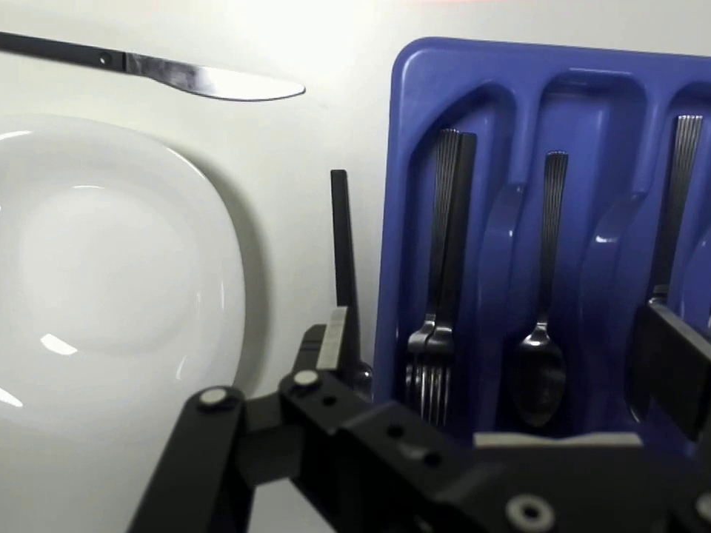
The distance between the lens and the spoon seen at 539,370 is 13.1 in.
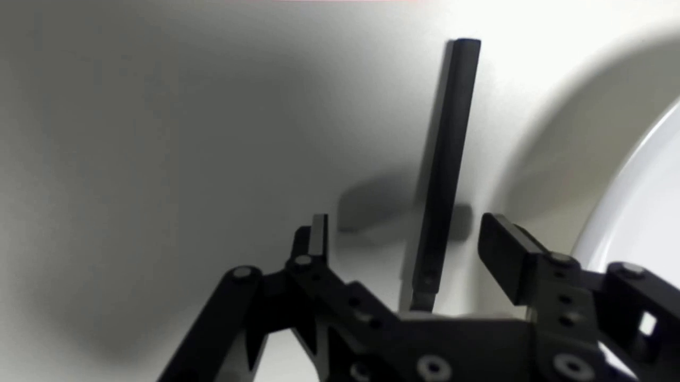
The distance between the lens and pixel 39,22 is 5.4 in.
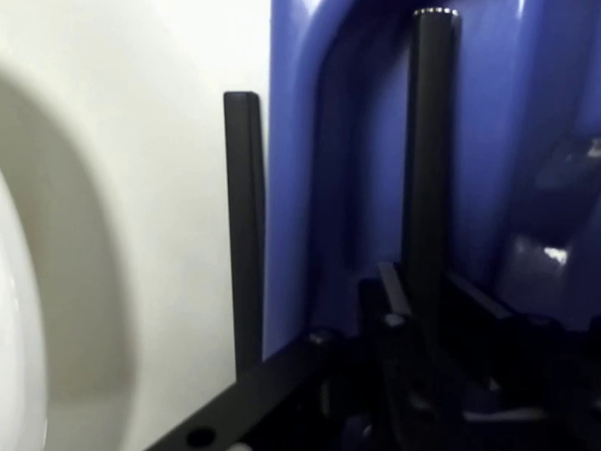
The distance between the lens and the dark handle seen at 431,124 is 5.6 in.
